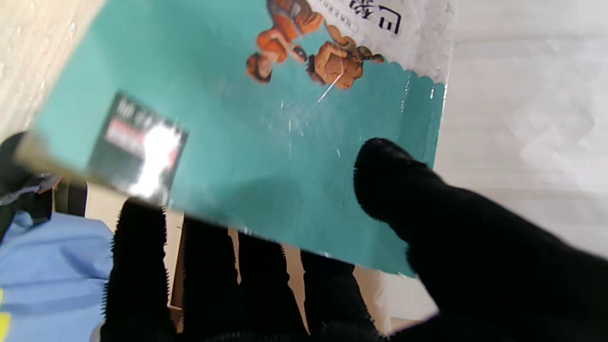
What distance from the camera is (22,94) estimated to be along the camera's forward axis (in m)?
0.214

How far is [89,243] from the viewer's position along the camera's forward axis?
0.228 m

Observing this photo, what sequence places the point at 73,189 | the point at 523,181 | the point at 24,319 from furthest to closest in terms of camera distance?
1. the point at 523,181
2. the point at 73,189
3. the point at 24,319

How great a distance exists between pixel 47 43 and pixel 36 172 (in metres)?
0.122

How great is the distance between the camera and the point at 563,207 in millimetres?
478

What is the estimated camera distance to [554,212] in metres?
0.480

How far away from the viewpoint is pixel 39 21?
0.742 ft

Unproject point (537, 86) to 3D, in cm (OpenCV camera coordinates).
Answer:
(49.3, -16.8, 51.3)

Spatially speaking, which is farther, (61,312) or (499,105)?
(499,105)

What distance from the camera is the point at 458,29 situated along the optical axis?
0.610 meters

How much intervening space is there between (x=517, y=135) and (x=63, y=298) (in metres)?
0.713

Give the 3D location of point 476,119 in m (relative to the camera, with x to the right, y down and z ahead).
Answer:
(0.372, -0.103, 0.520)

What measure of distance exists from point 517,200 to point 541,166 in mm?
81

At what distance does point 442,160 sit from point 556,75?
28.6 centimetres

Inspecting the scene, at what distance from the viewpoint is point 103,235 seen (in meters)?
0.238

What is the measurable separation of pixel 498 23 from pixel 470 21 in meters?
0.059

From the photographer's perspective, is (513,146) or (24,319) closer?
(24,319)

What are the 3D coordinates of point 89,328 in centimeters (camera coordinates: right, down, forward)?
(-17.5, 13.6, 21.9)

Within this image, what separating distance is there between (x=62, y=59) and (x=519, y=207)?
72.5 cm

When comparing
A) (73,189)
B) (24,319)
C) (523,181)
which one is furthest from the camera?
(523,181)

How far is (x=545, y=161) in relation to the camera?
490mm

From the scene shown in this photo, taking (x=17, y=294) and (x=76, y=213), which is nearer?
(x=17, y=294)

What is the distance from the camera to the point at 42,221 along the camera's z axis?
19.7 centimetres
